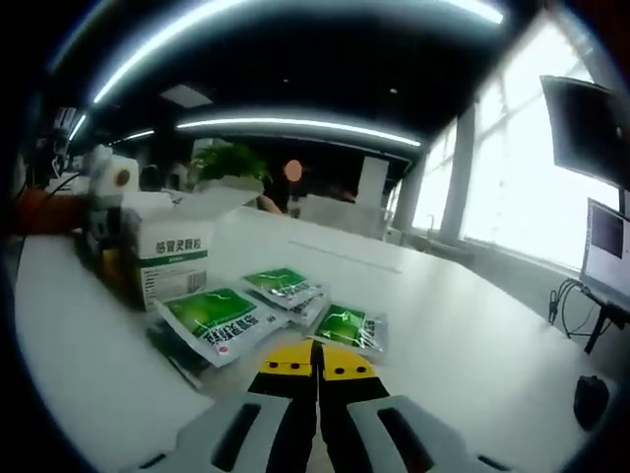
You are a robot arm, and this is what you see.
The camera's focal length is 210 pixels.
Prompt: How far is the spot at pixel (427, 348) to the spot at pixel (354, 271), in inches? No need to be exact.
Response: 10 inches.

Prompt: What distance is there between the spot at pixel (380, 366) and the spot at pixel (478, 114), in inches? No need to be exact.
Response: 113 inches.

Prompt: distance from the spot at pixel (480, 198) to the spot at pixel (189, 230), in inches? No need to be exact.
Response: 87 inches.

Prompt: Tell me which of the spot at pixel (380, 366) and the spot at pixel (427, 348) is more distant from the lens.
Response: The spot at pixel (427, 348).

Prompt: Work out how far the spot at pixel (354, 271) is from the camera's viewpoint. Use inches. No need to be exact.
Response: 16 inches.

